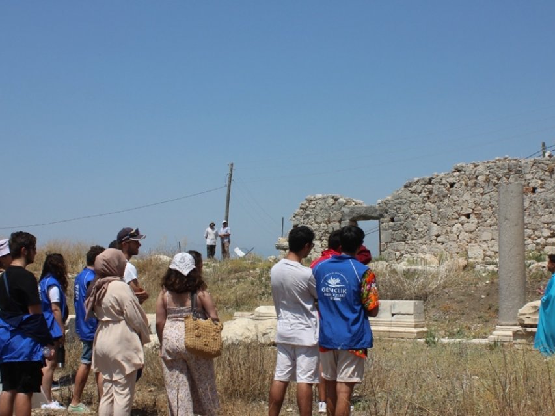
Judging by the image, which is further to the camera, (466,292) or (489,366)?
(466,292)

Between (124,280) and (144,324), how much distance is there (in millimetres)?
1176

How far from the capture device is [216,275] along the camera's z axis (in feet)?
70.0

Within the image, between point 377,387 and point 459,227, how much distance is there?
14617mm

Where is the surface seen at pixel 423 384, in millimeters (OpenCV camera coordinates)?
(1410, 1710, 7082)

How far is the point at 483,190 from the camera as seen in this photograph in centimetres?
2102

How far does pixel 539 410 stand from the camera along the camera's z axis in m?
5.46

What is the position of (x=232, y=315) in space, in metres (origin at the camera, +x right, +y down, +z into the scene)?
(-0.94, 2.27, 15.63)

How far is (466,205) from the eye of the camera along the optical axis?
21371 millimetres

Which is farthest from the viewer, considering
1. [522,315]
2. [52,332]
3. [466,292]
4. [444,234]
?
[444,234]

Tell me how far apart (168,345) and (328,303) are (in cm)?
133

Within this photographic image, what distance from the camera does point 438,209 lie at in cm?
2198

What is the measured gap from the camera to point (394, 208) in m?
23.0

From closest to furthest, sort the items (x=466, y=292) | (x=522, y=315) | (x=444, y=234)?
1. (x=522, y=315)
2. (x=466, y=292)
3. (x=444, y=234)

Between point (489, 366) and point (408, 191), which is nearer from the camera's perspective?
point (489, 366)

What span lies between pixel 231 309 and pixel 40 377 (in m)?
11.4

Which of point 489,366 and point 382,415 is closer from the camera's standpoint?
point 382,415

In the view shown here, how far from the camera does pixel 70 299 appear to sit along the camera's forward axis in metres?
17.9

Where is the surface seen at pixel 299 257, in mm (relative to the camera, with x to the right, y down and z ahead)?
(185, 410, 6150)

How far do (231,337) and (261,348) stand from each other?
199 centimetres

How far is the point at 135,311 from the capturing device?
5915 millimetres

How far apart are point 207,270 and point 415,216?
6.52 m

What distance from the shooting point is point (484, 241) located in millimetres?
20930
